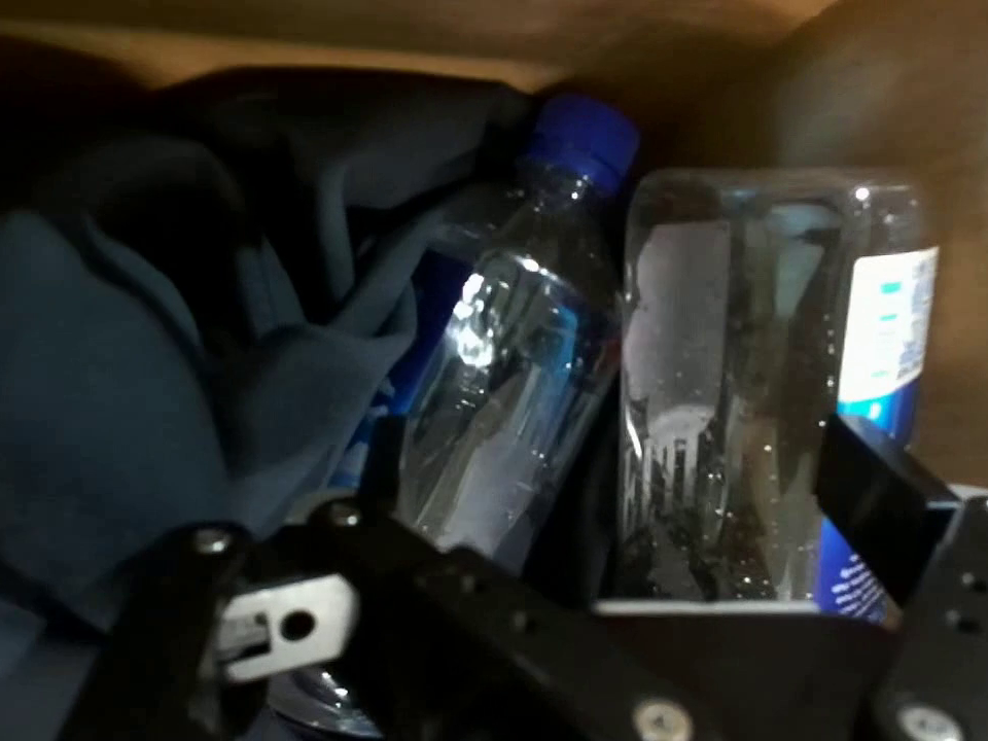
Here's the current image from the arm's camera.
1. Moving your eyes downward from the top of the picture, which do you hit first: the blue-capped bottle at 779,255 or the blue cap at 587,137?
a) the blue cap b) the blue-capped bottle
a) the blue cap
2. To place a cup beside the blue-capped bottle at 779,255 on the side away from the blue cap at 587,137, should it go right or left of the blue-capped bottle at 779,255 in the image?
a) left b) right
b) right
3. If the blue cap at 587,137 is towed to the left on screen, is it being pulled toward the blue-capped bottle at 779,255?
a) yes b) no
b) no
